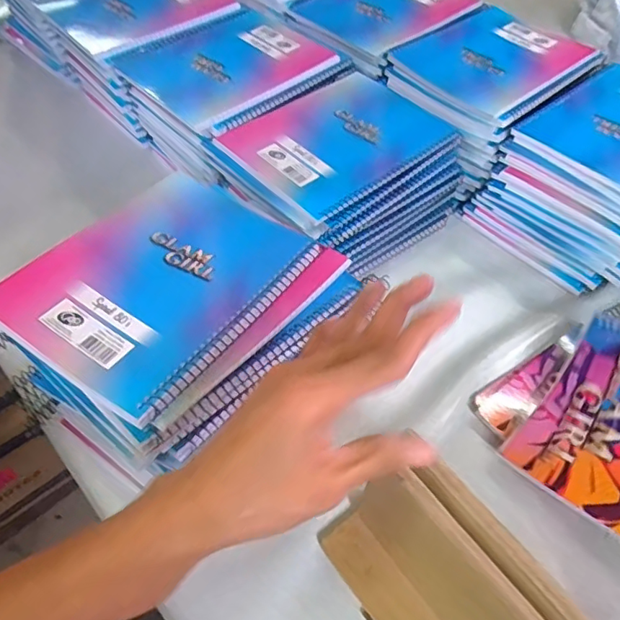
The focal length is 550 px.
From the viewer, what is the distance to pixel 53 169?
64.7 centimetres

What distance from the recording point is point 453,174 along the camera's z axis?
57.1 centimetres

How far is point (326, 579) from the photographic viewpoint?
0.38 metres

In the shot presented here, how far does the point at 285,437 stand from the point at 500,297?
1.256 feet

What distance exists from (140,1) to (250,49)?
0.17m

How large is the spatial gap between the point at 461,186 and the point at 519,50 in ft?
0.59

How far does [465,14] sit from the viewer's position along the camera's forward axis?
26.66 inches

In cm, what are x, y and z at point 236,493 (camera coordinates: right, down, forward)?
(-3.2, 7.8, 23.3)

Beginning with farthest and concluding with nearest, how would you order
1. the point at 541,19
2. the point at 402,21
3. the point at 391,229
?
the point at 541,19
the point at 402,21
the point at 391,229

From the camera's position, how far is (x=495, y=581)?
28.8cm

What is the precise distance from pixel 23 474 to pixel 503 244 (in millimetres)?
917

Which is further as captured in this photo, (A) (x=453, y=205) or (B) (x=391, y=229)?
(A) (x=453, y=205)

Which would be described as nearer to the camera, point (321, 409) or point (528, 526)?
point (321, 409)

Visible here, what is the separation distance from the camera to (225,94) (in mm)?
560

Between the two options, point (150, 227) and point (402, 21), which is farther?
point (402, 21)

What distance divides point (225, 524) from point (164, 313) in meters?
0.18

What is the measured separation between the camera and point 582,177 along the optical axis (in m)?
0.52

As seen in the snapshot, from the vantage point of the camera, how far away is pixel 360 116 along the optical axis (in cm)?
55.9

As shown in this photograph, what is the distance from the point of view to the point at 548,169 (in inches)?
21.18

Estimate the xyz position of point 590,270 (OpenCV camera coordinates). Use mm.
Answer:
(279, -39, 544)

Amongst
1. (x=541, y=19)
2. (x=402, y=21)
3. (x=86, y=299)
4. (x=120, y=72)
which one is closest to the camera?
(x=86, y=299)

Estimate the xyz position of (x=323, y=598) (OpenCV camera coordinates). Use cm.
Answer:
(0.9, 19.4, 36.9)

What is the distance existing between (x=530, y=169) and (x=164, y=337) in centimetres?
40.1
